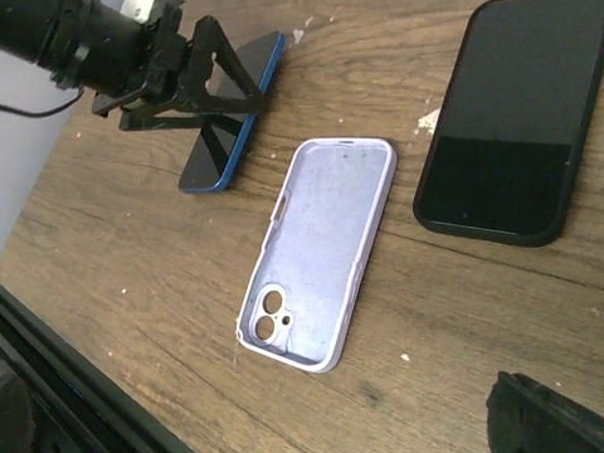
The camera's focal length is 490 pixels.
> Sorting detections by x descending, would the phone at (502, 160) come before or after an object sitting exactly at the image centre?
before
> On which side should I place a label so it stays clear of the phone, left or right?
left
